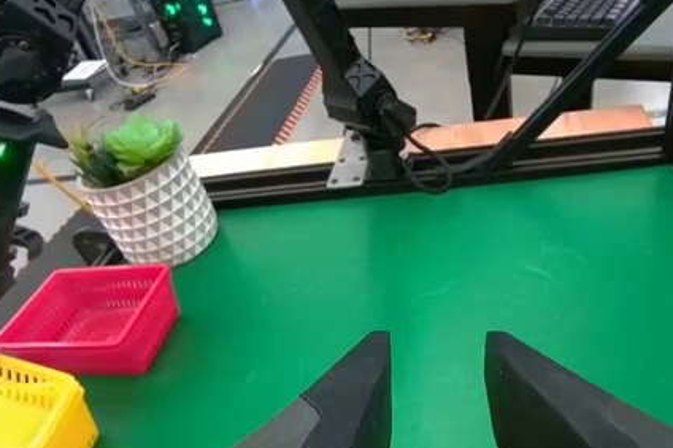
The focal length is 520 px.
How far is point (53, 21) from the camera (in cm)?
35.9
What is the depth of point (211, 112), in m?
3.25
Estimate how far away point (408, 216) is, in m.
0.64
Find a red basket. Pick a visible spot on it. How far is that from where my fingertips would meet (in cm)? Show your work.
Where the fingertips would meet: at (437, 356), depth ≈ 11.0 cm
Red basket: at (91, 326), depth ≈ 58.2 cm
Ahead = object depth - fingertip depth = 58.2 - 11.0 = 47.2 cm
Right of the fingertips ≈ -35.0 cm
Down from the fingertips ≈ 4.9 cm
Distance = √(ahead² + right² + down²) = √(47.2² + (-35.0)² + 4.9²) = 59.0 cm
